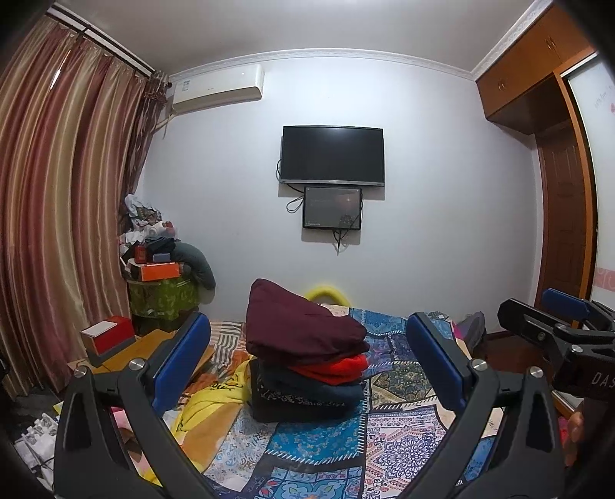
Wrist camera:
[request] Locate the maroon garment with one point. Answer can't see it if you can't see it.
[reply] (x=300, y=327)
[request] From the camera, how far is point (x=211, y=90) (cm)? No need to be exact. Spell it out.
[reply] One hundred forty-seven centimetres.
